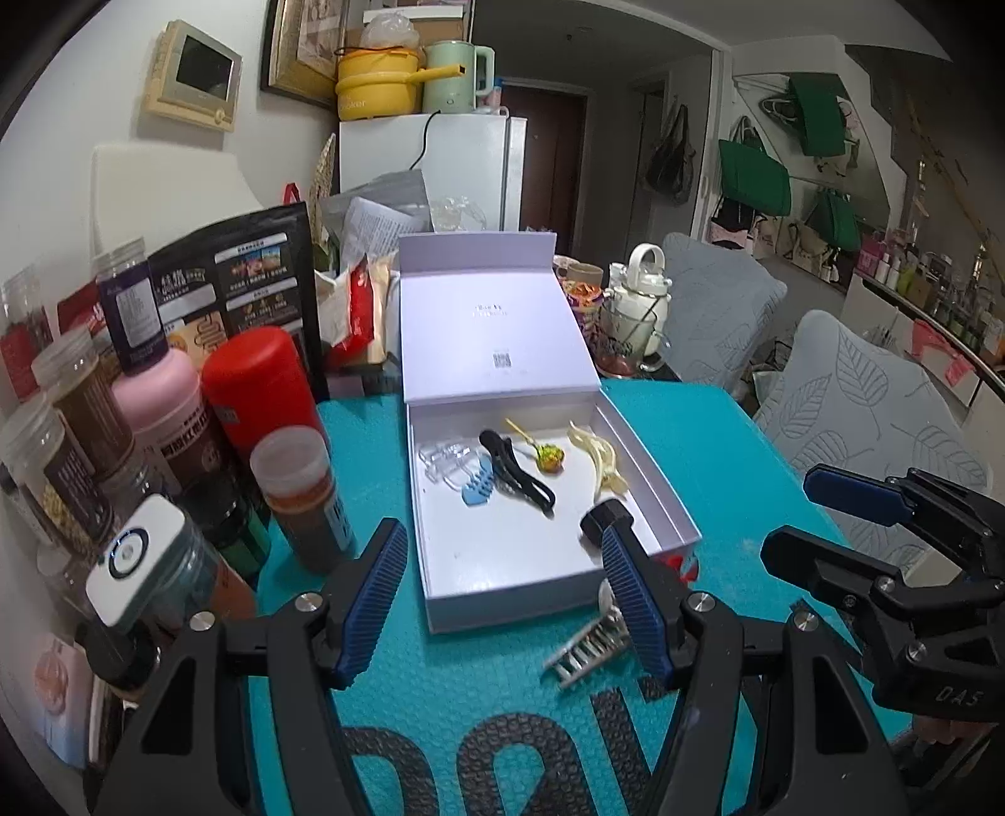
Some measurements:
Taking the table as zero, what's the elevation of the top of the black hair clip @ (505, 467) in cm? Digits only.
2.7
